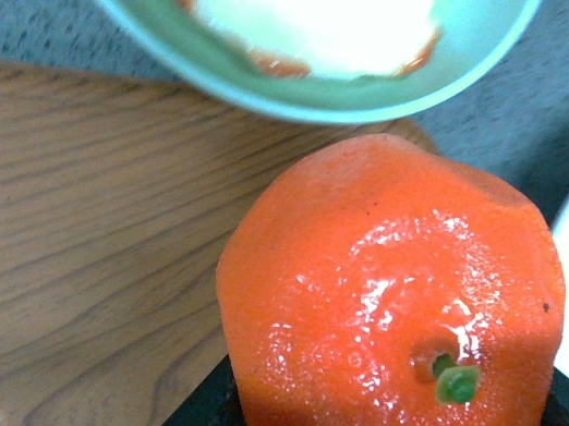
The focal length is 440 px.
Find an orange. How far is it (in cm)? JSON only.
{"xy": [388, 260], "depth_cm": 6.7}
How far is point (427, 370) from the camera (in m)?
0.068
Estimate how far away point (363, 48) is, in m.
0.131
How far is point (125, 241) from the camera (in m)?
0.128
